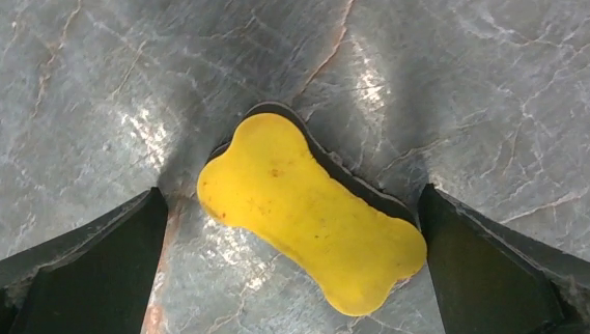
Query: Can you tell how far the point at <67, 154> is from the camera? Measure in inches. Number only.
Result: 5.9
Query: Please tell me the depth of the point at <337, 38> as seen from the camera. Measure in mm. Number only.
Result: 136
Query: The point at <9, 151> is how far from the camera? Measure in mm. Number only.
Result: 149
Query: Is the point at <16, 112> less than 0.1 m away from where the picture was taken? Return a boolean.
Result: False
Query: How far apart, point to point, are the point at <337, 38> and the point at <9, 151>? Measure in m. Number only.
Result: 0.114
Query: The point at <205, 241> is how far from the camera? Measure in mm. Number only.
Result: 159
